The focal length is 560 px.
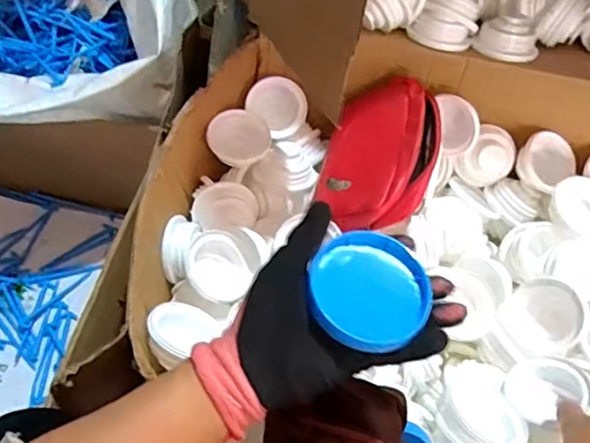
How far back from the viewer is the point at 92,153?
120.4cm

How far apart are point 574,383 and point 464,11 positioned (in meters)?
0.408

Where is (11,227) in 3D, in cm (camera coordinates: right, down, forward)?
(-49.3, 1.0, 95.9)

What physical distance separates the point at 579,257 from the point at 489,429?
228 mm

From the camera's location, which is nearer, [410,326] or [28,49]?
[410,326]

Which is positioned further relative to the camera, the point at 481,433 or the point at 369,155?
the point at 369,155

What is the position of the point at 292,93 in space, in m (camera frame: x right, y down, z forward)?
(-0.004, -0.161, 0.705)

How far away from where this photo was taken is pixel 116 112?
730mm

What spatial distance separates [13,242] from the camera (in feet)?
2.988

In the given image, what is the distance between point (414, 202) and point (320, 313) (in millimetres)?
254

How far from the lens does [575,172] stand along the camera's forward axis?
26.43 inches

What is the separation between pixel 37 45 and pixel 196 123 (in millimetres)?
377

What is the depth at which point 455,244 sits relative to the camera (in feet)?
2.163

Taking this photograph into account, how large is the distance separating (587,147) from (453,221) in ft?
0.607

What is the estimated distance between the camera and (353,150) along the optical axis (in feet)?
2.104

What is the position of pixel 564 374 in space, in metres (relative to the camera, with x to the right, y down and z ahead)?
(0.251, 0.142, 0.534)

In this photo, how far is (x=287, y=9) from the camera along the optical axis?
0.631m

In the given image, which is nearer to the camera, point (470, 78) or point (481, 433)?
point (481, 433)

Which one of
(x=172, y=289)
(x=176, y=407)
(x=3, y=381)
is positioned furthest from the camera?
(x=3, y=381)

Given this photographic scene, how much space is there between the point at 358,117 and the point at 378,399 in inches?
13.52

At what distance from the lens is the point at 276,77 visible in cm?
69.7

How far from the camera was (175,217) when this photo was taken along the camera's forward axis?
1.986 feet

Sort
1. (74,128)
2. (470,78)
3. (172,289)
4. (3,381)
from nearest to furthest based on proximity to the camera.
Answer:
(172,289) → (470,78) → (3,381) → (74,128)
